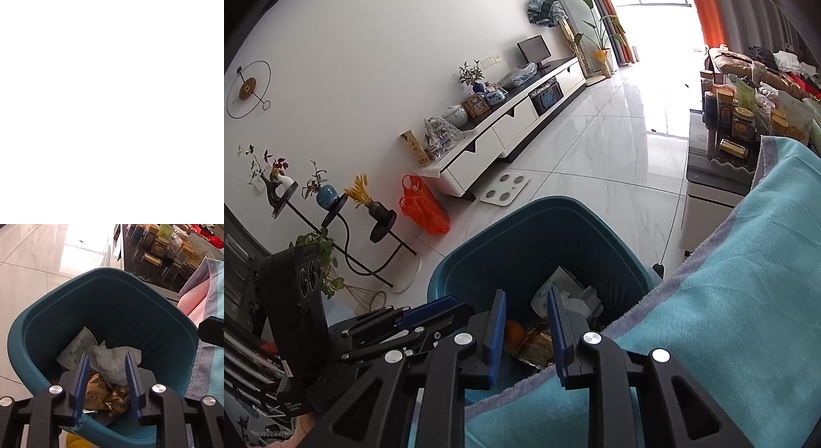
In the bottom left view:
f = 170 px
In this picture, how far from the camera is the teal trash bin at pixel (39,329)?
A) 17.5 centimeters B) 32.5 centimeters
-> A) 17.5 centimeters
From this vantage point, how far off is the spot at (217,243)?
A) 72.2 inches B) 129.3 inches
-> A) 72.2 inches
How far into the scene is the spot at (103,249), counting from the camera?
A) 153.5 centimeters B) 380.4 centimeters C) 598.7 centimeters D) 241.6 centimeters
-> A) 153.5 centimeters
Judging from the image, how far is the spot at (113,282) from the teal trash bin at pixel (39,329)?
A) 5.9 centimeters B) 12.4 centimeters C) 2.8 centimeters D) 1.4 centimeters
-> B) 12.4 centimeters
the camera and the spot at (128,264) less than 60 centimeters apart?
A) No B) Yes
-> A) No
